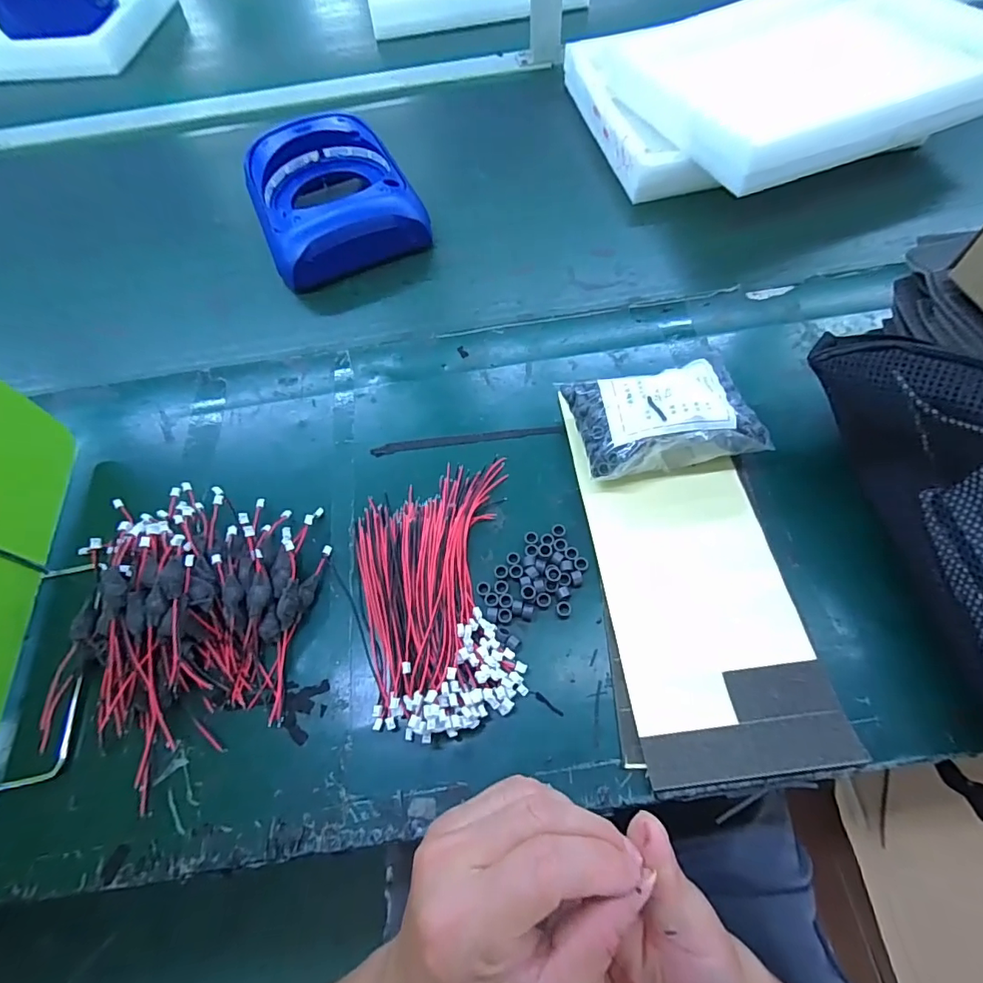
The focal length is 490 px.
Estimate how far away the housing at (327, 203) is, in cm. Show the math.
Opposite edges: (308, 117), (362, 271)
Actual size ≈ 18.6 cm
Size in the image = √((362 - 308)² + (271 - 117)²) = 163 px
Depth = focal length · actual size / size in the image = 490 · 18.6 / 163 = 55.9 cm
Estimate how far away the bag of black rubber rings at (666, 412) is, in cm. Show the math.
Opposite edges: (580, 437), (747, 404)
Actual size ≈ 13.4 cm
Size in the image = √((747 - 580)² + (437 - 404)²) = 170 px
Depth = focal length · actual size / size in the image = 490 · 13.4 / 170 = 38.6 cm
